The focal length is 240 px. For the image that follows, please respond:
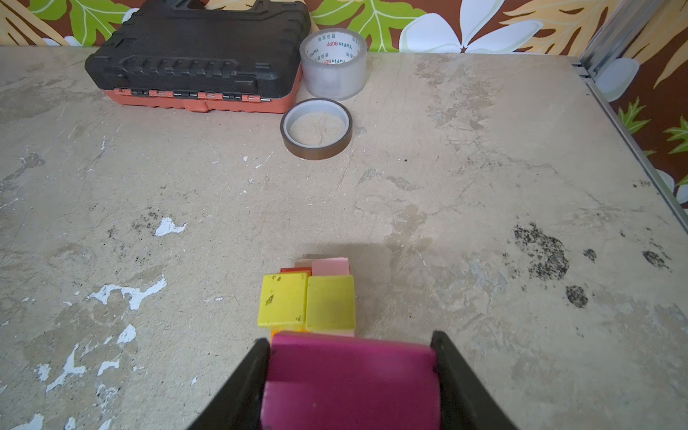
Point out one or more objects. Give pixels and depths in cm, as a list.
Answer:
- magenta block [349, 383]: 8.2 cm

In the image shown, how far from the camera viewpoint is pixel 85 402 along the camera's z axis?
7.37 inches

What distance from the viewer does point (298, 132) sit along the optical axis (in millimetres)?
322

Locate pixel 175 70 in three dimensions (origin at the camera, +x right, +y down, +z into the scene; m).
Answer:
(-0.206, -0.164, 0.296)

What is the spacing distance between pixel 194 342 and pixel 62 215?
8.59 inches

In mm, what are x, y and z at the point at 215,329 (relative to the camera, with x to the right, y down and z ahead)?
(-111, 95, 211)

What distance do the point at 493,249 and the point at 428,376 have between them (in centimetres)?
21.0

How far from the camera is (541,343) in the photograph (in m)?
0.203

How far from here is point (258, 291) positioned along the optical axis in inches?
8.86

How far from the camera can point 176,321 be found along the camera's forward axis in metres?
0.214

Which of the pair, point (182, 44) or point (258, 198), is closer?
point (258, 198)

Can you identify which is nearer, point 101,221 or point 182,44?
point 101,221

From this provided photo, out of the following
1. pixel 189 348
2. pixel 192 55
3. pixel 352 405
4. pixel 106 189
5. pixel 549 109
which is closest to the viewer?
pixel 352 405

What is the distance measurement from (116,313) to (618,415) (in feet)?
1.364

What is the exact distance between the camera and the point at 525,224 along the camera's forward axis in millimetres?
255

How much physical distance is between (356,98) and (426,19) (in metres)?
0.194

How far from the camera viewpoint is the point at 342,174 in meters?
0.289

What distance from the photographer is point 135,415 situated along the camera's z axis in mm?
183
